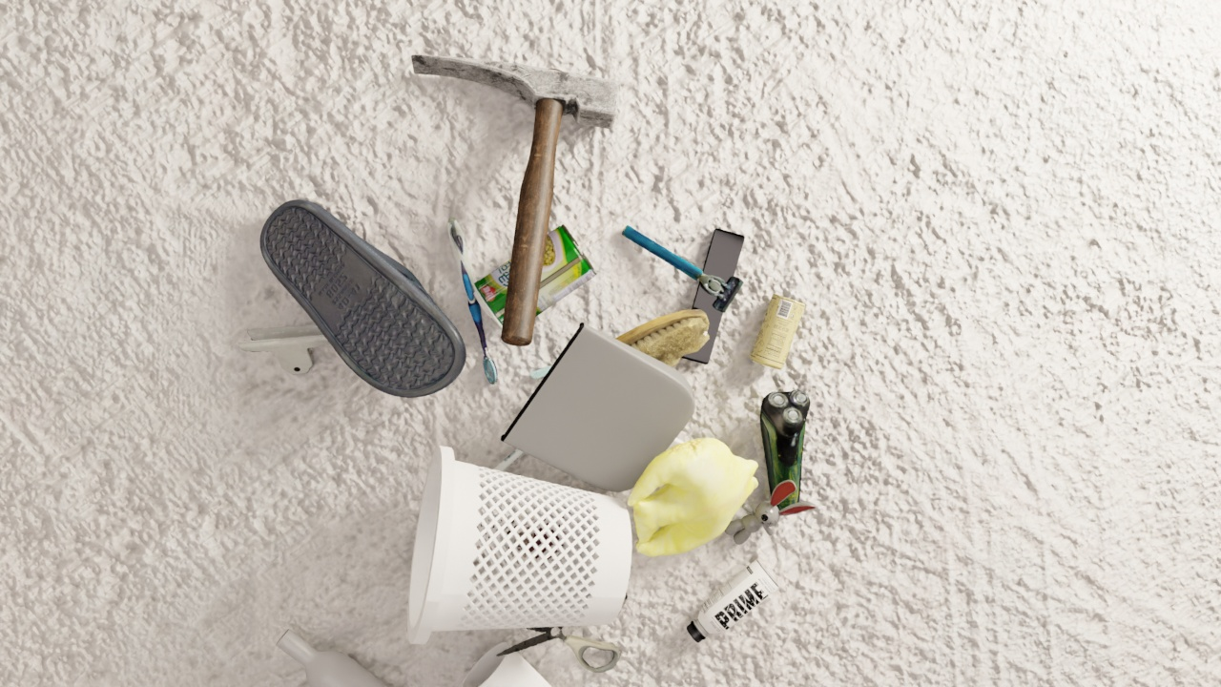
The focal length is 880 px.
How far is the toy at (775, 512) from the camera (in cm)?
99.3
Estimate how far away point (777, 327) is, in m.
0.961
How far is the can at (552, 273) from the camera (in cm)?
93.9
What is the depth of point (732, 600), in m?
0.994
